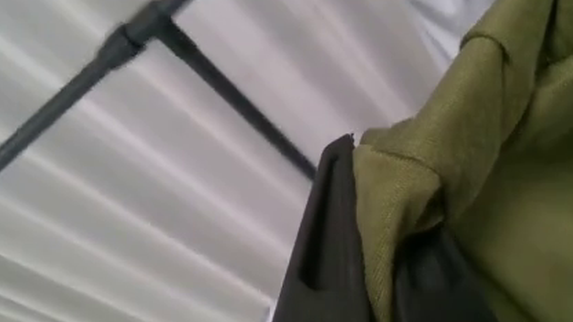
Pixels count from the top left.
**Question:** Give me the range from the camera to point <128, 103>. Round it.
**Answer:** roughly 1.2 metres

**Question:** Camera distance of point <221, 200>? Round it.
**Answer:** roughly 1.4 metres

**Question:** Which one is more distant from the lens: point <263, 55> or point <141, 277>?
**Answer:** point <141, 277>

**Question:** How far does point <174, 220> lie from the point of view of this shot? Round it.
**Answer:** roughly 1.4 metres

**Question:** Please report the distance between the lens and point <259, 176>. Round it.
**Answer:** roughly 1.4 metres

